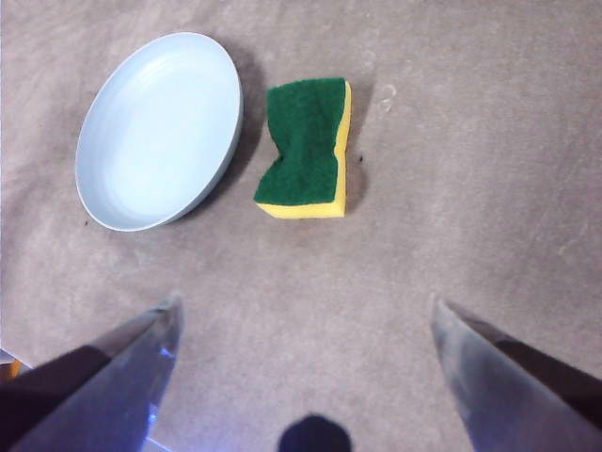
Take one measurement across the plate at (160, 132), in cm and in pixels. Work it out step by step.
True span ≈ 19.7 cm
Opposite edges: (113, 228), (208, 36)
Apparent span = sqrt((208 - 113)^2 + (228 - 36)^2) = 214 px
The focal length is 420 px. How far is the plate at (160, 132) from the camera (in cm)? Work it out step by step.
Depth = focal length * true span / apparent span = 420 * 19.7 / 214 = 38.7 cm
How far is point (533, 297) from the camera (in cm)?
25.3
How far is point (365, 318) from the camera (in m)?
0.294
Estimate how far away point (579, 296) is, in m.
0.243
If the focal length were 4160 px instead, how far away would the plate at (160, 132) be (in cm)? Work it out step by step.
Depth = focal length * true span / apparent span = 4160 * 19.7 / 214 = 383.0 cm
